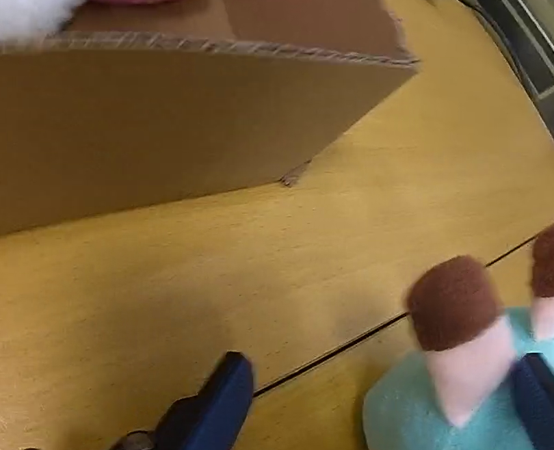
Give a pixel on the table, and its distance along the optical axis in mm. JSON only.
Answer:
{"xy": [36, 351], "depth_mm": 108}

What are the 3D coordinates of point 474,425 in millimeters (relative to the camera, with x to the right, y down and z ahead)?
(57, 61, 107)

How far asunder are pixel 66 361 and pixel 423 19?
1.539 ft

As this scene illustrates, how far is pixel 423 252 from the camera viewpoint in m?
0.23

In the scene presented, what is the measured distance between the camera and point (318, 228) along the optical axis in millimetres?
191

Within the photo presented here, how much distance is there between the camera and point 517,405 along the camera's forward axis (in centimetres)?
9.5

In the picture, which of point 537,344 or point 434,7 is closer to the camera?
point 537,344

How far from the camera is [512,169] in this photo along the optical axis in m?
0.37

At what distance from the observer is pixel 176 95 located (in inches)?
3.79

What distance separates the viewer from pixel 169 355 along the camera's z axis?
131 mm

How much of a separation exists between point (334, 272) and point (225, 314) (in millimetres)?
58

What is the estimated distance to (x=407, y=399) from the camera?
0.422ft

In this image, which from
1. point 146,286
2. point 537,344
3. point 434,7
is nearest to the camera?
point 537,344

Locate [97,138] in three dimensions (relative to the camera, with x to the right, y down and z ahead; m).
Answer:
(-0.046, -0.021, 0.098)

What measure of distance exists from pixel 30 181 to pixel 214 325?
0.08 metres

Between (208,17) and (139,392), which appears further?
(208,17)

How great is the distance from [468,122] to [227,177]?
279mm

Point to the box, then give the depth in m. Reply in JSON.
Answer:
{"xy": [104, 126], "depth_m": 0.095}

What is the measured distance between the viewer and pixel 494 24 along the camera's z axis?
625 millimetres
